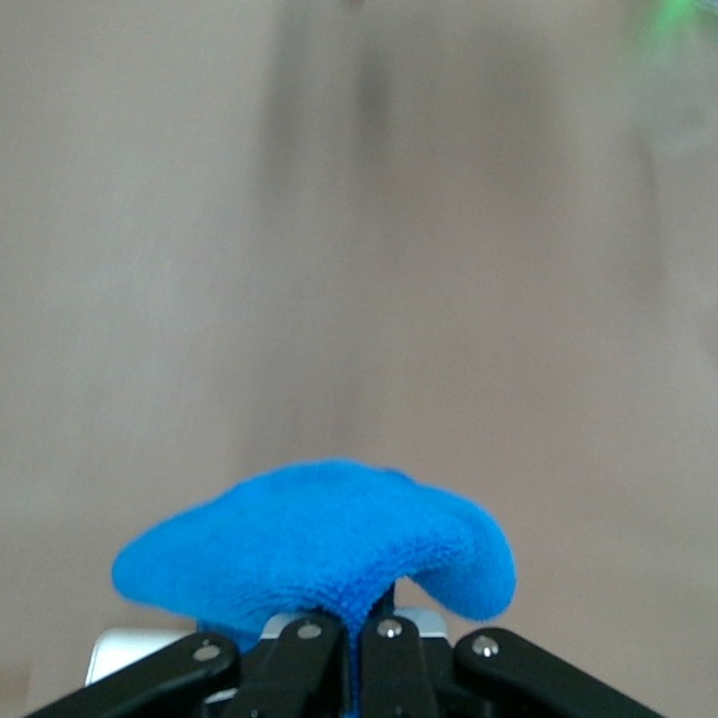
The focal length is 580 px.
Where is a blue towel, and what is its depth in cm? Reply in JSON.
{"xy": [322, 534], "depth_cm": 13.9}
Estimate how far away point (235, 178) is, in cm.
52.3
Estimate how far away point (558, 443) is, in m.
0.567
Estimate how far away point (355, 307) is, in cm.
52.9
